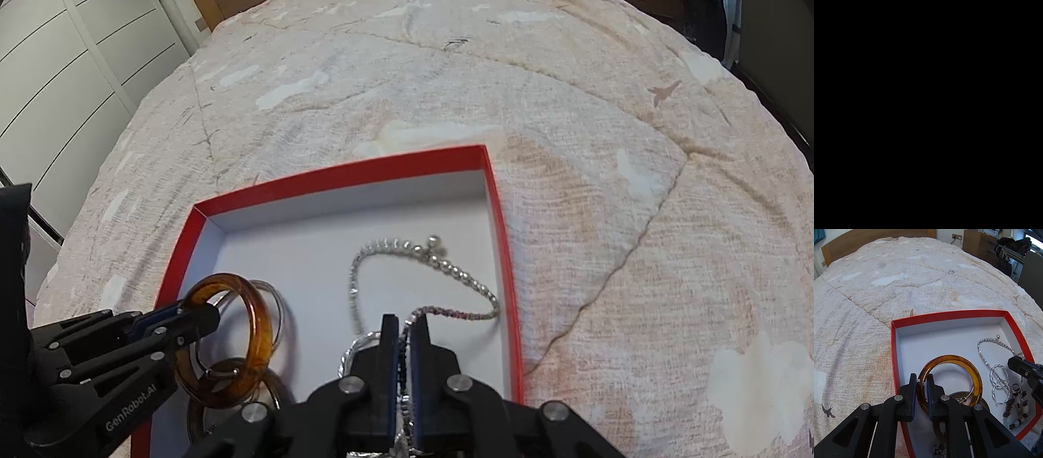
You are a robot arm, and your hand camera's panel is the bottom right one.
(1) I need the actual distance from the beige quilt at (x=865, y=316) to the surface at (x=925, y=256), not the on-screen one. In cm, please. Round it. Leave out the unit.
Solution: 52
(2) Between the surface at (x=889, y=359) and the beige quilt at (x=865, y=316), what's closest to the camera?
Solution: surface at (x=889, y=359)
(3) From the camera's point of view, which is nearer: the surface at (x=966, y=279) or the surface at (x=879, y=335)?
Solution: surface at (x=879, y=335)
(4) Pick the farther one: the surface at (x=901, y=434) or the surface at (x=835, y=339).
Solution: surface at (x=835, y=339)
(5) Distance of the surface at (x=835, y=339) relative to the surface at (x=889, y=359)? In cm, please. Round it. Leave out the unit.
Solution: 13
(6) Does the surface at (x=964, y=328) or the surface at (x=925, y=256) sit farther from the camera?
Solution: surface at (x=925, y=256)
